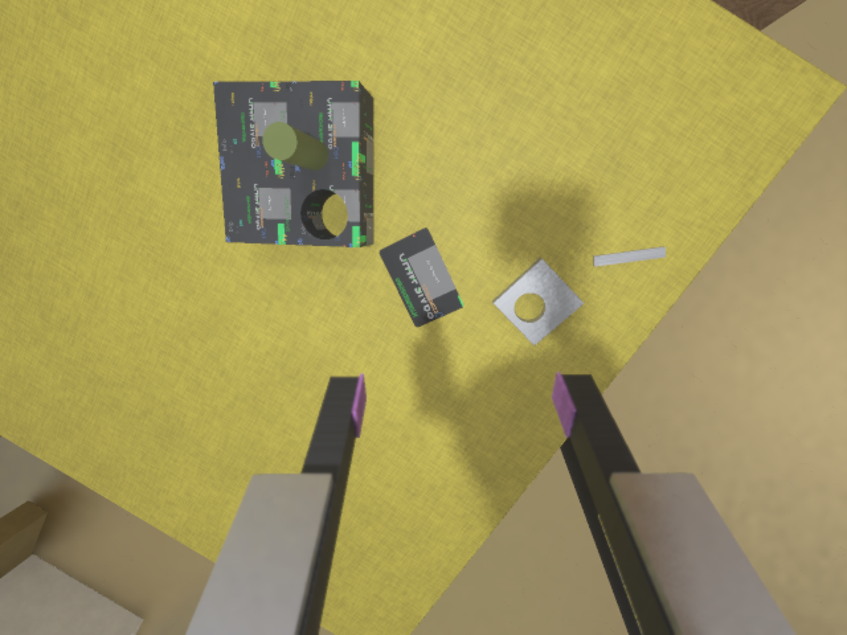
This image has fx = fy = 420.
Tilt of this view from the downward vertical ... 15 deg
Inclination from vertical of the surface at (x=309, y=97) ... 90 deg
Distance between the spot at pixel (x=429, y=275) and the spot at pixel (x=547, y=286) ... 11 cm
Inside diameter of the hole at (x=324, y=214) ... 4 cm
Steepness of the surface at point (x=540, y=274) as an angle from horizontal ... 0 deg
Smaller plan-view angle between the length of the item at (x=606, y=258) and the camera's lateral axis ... 9 deg
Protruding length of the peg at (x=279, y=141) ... 6 cm
